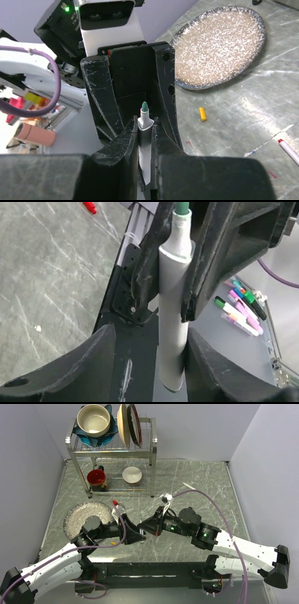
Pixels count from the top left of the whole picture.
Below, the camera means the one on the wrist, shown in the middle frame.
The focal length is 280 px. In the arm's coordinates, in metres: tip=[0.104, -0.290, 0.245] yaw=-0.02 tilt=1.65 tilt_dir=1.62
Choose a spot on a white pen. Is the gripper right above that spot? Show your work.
White pen: at (173, 290)
Where the gripper would land: (149, 332)
Error right in the image ≈ -0.025 m, after correcting for the viewing angle (in raw pixels, the point is right of the landing spot)
Error up in the image ≈ -0.024 m, after correcting for the viewing angle (in raw pixels, the point is above the landing spot)
Image right, in the arm's axes = (cos(yaw), sin(yaw)) = (cos(-0.02), sin(-0.02)) = (1.000, -0.020)
Image up, in the arm's axes = (-sin(yaw), cos(yaw)) = (0.020, 1.000)
Move = error right * image right + error up * image up = -0.025 * (1.000, -0.020) + (-0.024) * (0.020, 1.000) = (-0.025, -0.024) m
New position = tip + move = (0.104, -0.290) + (-0.025, -0.024) = (0.079, -0.314) m
Length of the move = sqrt((-0.025)^2 + (-0.024)^2) = 0.035 m
Lined up (within 0.02 m)? 0.035 >= 0.02, so no
